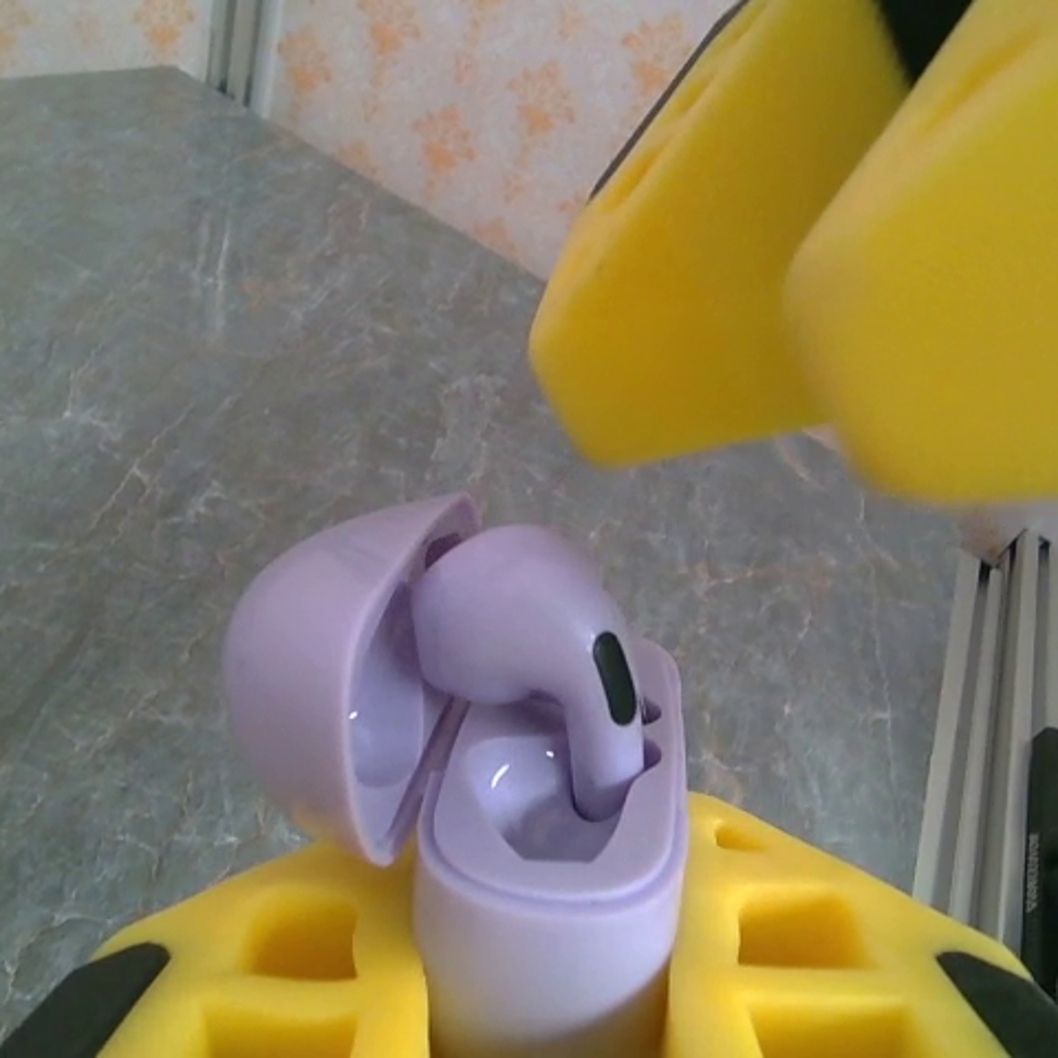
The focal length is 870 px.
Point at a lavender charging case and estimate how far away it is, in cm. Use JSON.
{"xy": [543, 909], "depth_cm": 5.6}
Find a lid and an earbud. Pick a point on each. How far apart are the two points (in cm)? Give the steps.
Lid: pixel (333, 706), depth ≈ 5.8 cm
Earbud: pixel (519, 622), depth ≈ 6.8 cm
Difference in the image plane ≈ 1.3 cm
Depth difference = 6.8 − 5.8 = 1.0 cm
Distance = √(difference in the image plane² + depth difference²) = √(1.3² + 1.0²) = 1.6 cm
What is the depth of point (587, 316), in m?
0.08
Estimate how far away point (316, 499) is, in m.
0.39
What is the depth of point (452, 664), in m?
0.07
